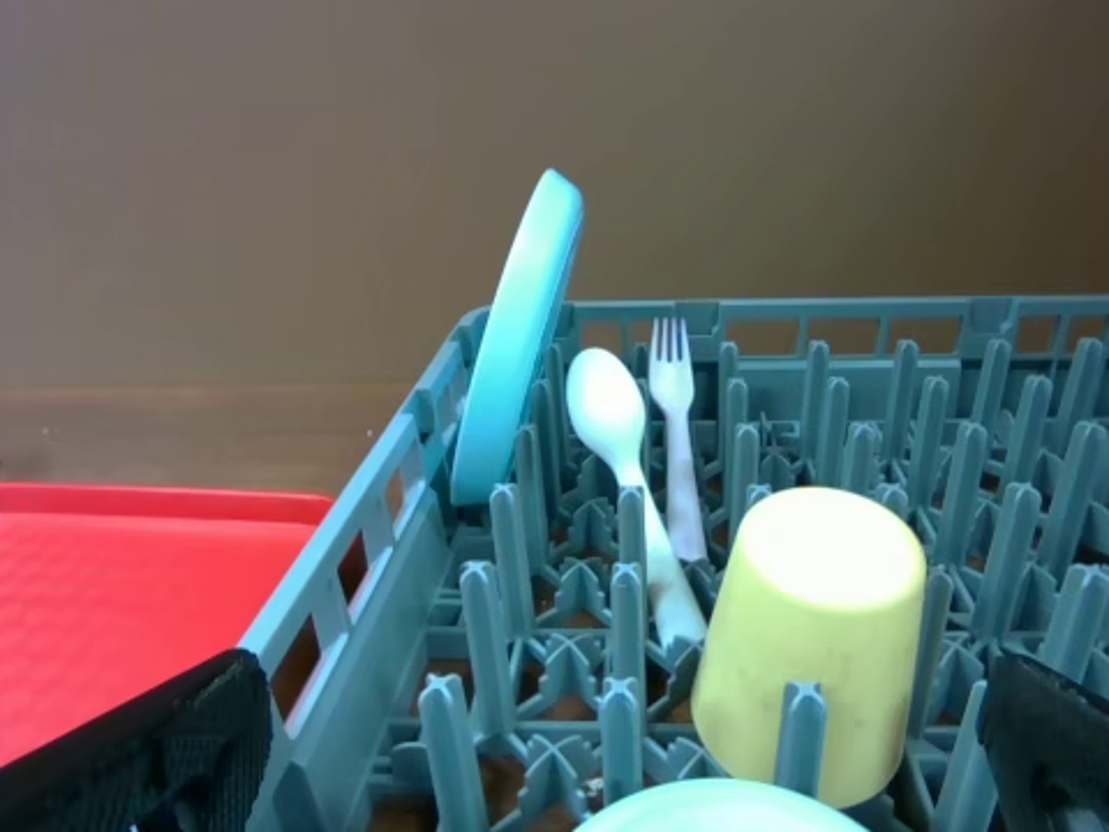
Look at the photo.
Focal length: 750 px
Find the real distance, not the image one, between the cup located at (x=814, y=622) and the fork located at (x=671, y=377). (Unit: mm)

Roughly 217 mm.

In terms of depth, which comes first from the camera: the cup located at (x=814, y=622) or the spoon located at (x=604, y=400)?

The cup, I think.

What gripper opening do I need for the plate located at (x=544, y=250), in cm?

2.6 cm, roughly.

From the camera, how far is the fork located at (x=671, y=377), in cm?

About 41.3 cm.

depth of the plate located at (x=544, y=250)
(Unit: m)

I'd say 0.325 m.

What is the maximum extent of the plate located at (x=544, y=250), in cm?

I make the plate located at (x=544, y=250) about 15.7 cm.

